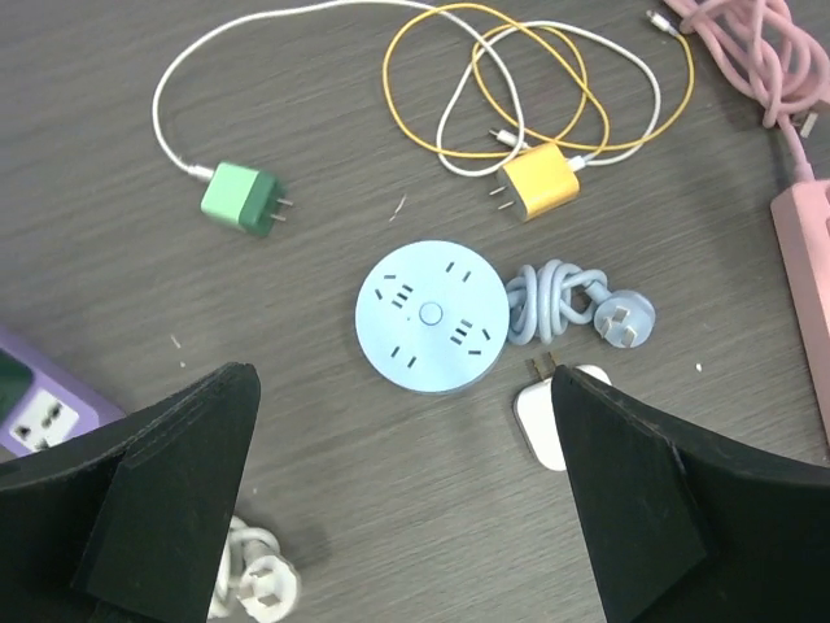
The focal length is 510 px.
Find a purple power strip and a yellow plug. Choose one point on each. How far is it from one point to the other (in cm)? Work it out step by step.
Purple power strip: at (59, 409), depth ≈ 32.1 cm
Yellow plug: at (540, 182), depth ≈ 35.1 cm
Gap in the image plane ≈ 34.8 cm
Depth gap = 35.1 − 32.1 = 3.0 cm
Distance = √(gap in the image plane² + depth gap²) = √(34.8² + 3.0²) = 34.9 cm
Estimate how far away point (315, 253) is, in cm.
37.2
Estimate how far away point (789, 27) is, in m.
0.352
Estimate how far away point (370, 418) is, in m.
0.346
